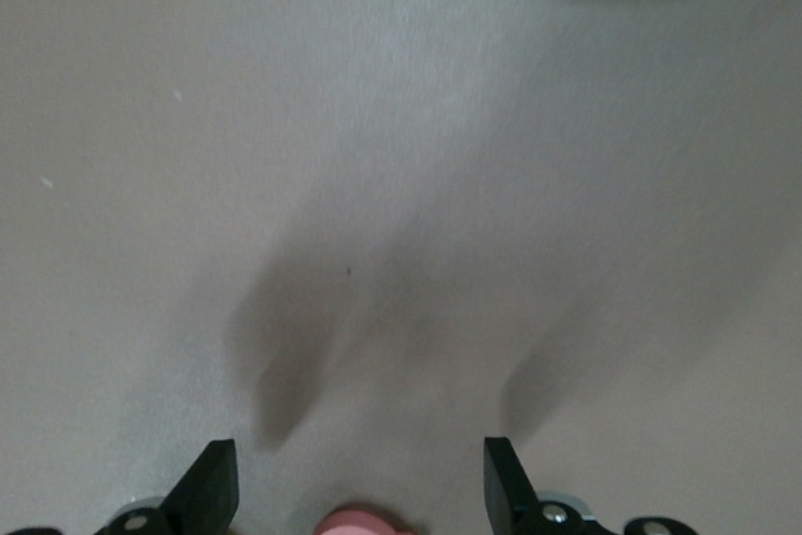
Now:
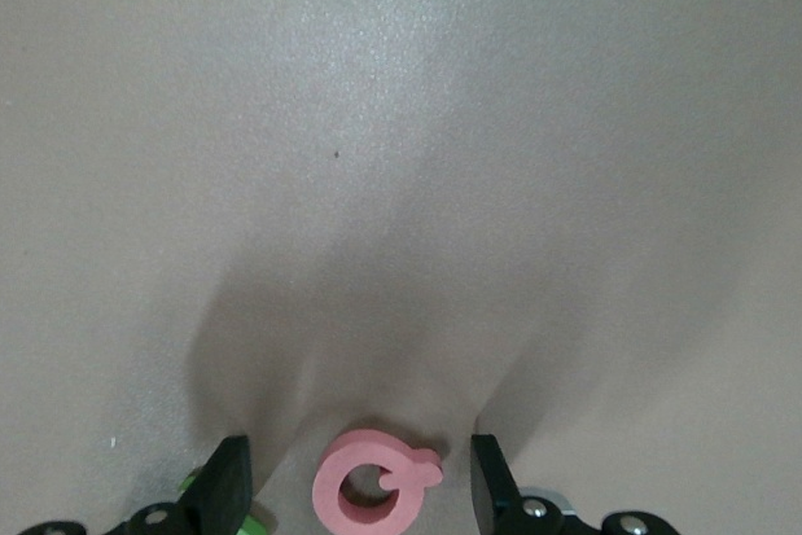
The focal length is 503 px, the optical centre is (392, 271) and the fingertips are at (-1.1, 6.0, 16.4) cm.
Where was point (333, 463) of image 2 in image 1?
out of view
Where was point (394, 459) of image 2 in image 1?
out of view
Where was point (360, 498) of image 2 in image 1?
out of view
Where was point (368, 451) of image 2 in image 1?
[356, 534]
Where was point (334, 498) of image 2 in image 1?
out of view
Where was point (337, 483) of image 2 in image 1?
out of view
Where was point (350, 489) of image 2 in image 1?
out of view
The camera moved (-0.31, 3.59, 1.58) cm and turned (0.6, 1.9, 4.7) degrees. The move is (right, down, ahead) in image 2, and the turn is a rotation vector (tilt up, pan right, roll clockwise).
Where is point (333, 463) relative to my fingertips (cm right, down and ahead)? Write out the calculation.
Match in image 1: out of view, so can't triangulate
Depth by eye ≈ 14.5 cm
Right of the camera = (x - centre x) · depth / focal length = (333 - 392) · 14.5 / 503 = -1.7 cm
Down from the camera = (y - centre y) · depth / focal length = (463 - 271) · 14.5 / 503 = 5.5 cm
From the fingertips = (right, down, depth) - fingertips = (-1.7, 5.5, 14.5) - (-1.1, 6.0, 16.4) = (-0.6, -0.5, -1.9) cm
Between the fingers? yes
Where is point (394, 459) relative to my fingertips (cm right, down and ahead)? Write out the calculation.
Match in image 1: out of view, so can't triangulate
Depth by eye ≈ 14.6 cm
Right of the camera = (x - centre x) · depth / focal length = (394 - 392) · 14.6 / 503 = 0.1 cm
Down from the camera = (y - centre y) · depth / focal length = (459 - 271) · 14.6 / 503 = 5.5 cm
From the fingertips = (right, down, depth) - fingertips = (0.1, 5.5, 14.6) - (-1.1, 6.0, 16.4) = (1.2, -0.5, -1.8) cm
Between the fingers? yes
